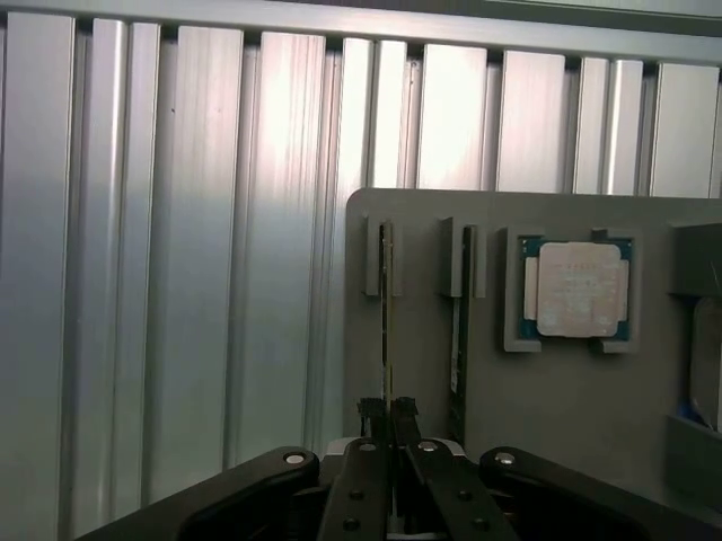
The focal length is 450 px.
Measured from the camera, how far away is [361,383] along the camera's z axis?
0.699 ft

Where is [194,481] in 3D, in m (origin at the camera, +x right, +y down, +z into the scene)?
(-0.082, 0.102, 0.219)

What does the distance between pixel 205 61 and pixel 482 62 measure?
136mm

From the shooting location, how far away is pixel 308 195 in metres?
0.217

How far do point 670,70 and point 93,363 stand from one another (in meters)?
0.323

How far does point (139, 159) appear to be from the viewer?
0.214 m

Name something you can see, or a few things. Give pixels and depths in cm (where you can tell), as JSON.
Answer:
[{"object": "grey holder", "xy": [564, 406], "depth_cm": 21.6}, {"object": "ram", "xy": [385, 306]}, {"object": "square silver processor", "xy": [581, 290], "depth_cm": 20.1}]

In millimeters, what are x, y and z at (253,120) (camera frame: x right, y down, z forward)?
(-52, -76, 217)

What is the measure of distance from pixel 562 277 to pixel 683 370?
0.084 metres

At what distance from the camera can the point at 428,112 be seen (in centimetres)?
21.8

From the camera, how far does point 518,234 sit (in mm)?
203

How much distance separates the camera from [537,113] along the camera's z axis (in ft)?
0.723

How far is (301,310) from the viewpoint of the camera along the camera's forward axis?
0.716ft

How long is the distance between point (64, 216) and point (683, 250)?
29.8 centimetres

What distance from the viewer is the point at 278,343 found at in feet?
0.716
